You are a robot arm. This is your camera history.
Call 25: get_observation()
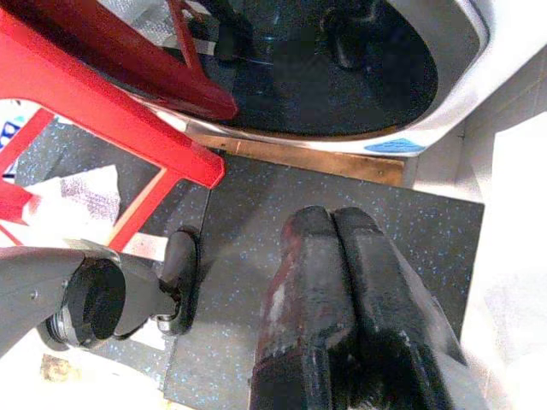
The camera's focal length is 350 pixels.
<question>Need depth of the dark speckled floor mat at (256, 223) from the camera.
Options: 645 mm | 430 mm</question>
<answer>645 mm</answer>
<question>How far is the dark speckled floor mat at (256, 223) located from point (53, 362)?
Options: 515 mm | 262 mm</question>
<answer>515 mm</answer>
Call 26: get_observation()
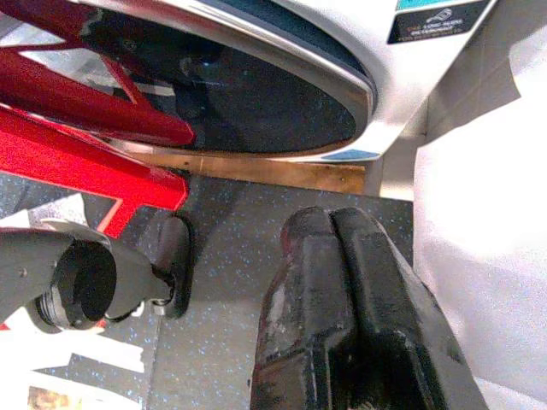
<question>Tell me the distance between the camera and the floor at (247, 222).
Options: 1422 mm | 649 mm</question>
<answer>649 mm</answer>
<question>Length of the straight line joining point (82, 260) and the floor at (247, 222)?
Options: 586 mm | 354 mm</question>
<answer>354 mm</answer>
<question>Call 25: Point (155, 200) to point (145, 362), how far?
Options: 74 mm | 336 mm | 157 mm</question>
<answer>336 mm</answer>
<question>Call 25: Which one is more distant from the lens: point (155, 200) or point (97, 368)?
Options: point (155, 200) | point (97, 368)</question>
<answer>point (97, 368)</answer>
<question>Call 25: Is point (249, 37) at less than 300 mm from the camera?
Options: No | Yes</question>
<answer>No</answer>
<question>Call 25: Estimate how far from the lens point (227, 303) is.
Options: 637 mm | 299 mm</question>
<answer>637 mm</answer>
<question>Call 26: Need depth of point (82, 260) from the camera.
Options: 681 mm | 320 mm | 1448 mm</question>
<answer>320 mm</answer>
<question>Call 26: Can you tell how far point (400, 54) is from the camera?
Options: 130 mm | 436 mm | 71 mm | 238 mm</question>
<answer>238 mm</answer>
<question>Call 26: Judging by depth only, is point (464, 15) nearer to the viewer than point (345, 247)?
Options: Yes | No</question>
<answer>No</answer>
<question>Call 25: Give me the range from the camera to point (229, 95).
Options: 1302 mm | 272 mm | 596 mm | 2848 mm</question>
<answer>596 mm</answer>
